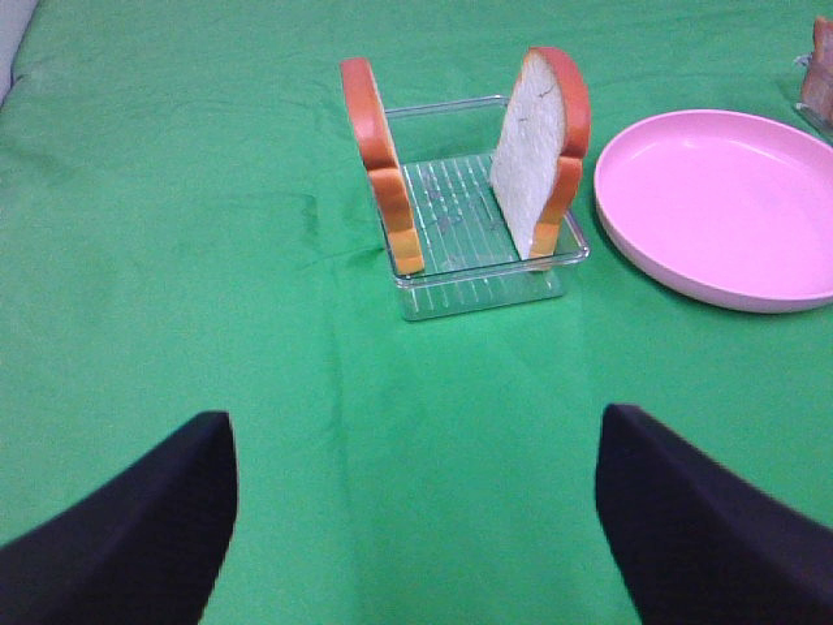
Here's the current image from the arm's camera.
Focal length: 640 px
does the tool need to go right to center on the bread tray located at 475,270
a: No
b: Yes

b: Yes

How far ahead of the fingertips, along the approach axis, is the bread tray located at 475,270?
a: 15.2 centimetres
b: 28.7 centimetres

b: 28.7 centimetres

